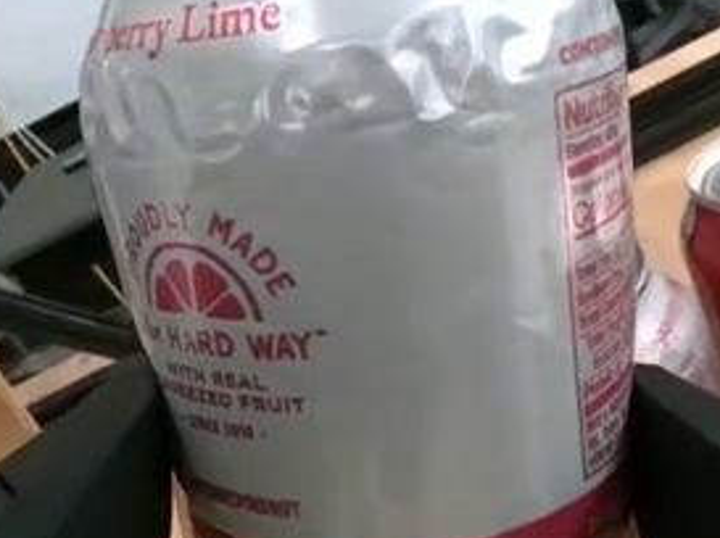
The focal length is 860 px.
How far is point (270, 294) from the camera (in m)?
0.077
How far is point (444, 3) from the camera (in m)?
0.073
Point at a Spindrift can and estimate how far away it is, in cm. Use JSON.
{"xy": [354, 75], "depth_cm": 7.1}
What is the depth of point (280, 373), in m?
0.079
